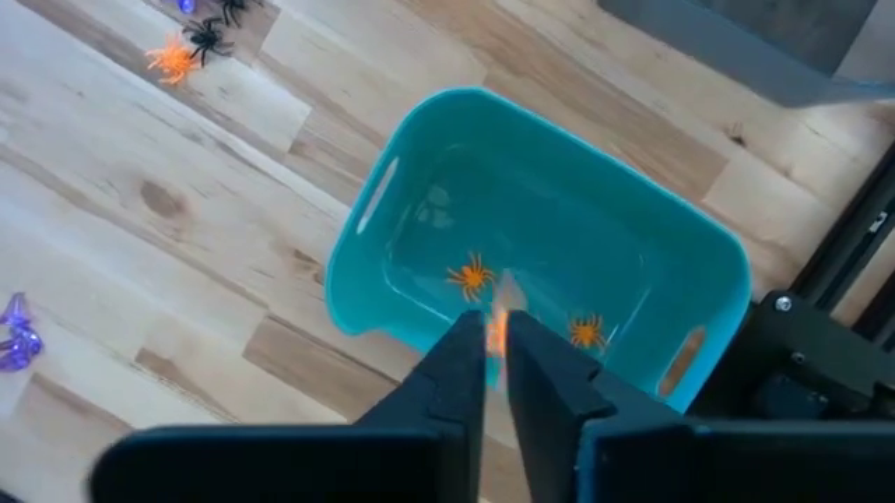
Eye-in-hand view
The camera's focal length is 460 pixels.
In the camera picture, the jaws need to travel toward the small purple trinket near x=23, y=347 by going down.
The gap from the gripper tips to the teal bin near x=492, y=189 is around 20.6 centimetres.
The end effector points straight at the orange spider near x=172, y=60 after shifting 19.9 centimetres left and 7.0 centimetres up.
